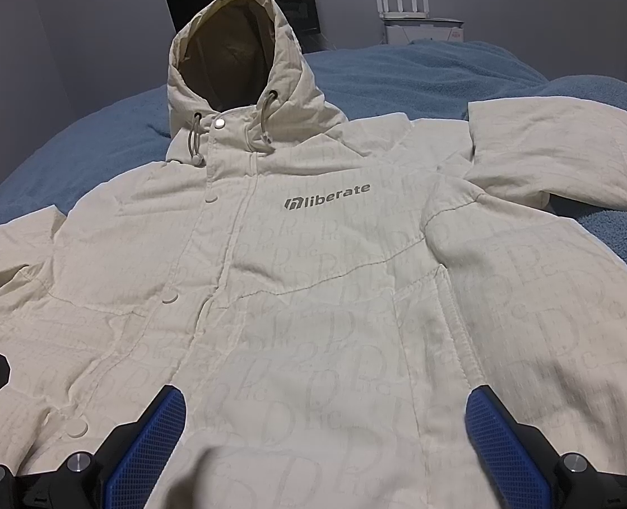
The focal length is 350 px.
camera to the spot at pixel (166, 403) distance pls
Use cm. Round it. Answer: 9
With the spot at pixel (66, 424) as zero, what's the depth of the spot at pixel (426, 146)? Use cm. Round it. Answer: 19
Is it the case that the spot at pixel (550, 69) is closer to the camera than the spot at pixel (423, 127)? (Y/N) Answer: N.
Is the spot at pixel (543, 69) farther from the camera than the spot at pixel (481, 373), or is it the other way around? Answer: spot at pixel (543, 69)
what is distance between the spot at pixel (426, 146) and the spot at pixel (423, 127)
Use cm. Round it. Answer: 5
